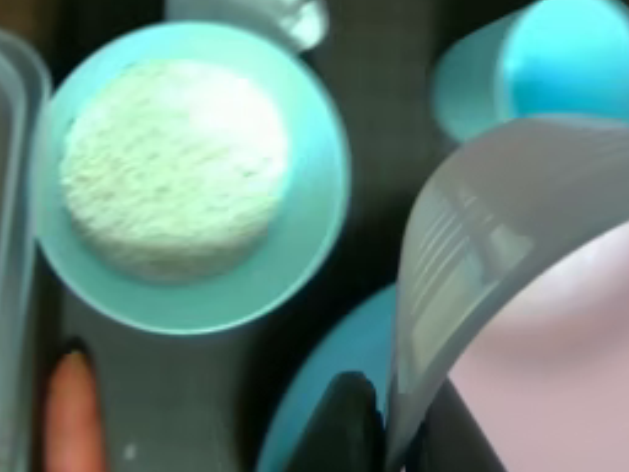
> Give me the width of the pale-blue bowl at (197, 308), please.
A. 8.4 cm
B. 12.1 cm
B
> I'd like the distance from the camera to the pale-blue bowl at (197, 308).
A. 7.8 cm
B. 15.8 cm
C. 3.8 cm
D. 32.2 cm
D
